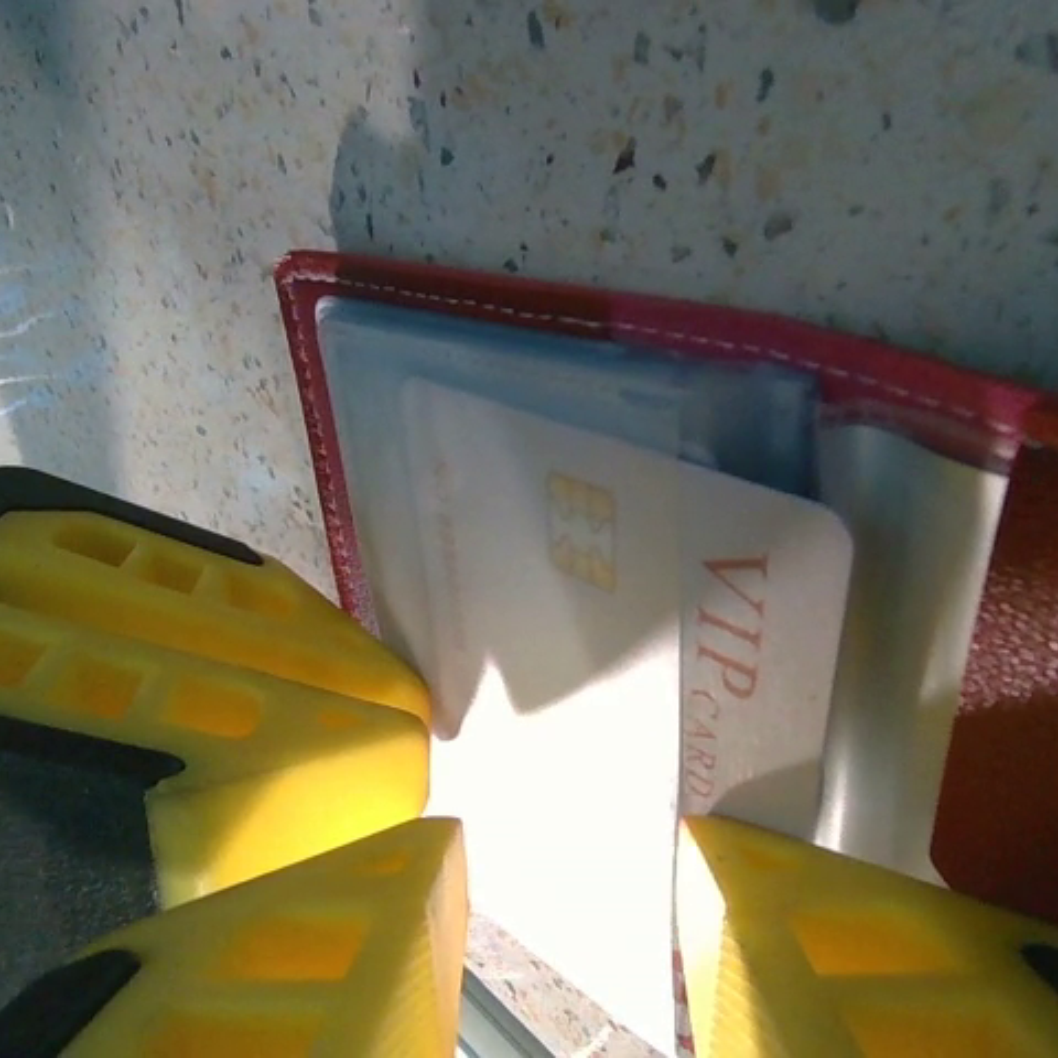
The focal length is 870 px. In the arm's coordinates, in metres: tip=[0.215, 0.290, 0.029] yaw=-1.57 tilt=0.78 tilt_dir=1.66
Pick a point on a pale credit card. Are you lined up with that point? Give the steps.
Pale credit card: at (635, 607)
Where the gripper would land, going straight down: (636, 803)
Error right in the image ≈ -0.001 m
Error up in the image ≈ 0.027 m
Image right, in the arm's axes = (cos(yaw), sin(yaw)) = (cos(-1.57), sin(-1.57)) = (0.001, -1.000)
Image up, in the arm's axes = (-sin(yaw), cos(yaw)) = (1.000, 0.001)
Move = error right · image right + error up · image up = -0.001 · (0.001, -1.000) + 0.027 · (1.000, 0.001) = (0.027, 0.001) m
Target = tip + move = (0.215, 0.290) + (0.027, 0.001) = (0.242, 0.291) m
Length of the move = √(0.027² + 0.001²) = 0.027 m
Lined up (within 0.02 m)? 0.027 ≥ 0.02, so no
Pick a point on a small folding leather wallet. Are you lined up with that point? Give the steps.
Small folding leather wallet: at (880, 605)
Where the gripper would land, going straight down: (636, 803)
Error right in the image ≈ 0.021 m
Error up in the image ≈ 0.036 m
Image right, in the arm's axes = (cos(yaw), sin(yaw)) = (cos(-1.57), sin(-1.57)) = (0.001, -1.000)
Image up, in the arm's axes = (-sin(yaw), cos(yaw)) = (1.000, 0.001)
Move = error right · image right + error up · image up = 0.021 · (0.001, -1.000) + 0.036 · (1.000, 0.001) = (0.036, -0.021) m
Target = tip + move = (0.215, 0.290) + (0.036, -0.021) = (0.251, 0.269) m
Length of the move = √(0.036² + (-0.021)²) = 0.042 m
Lined up (within 0.02 m)? 0.042 ≥ 0.02, so no
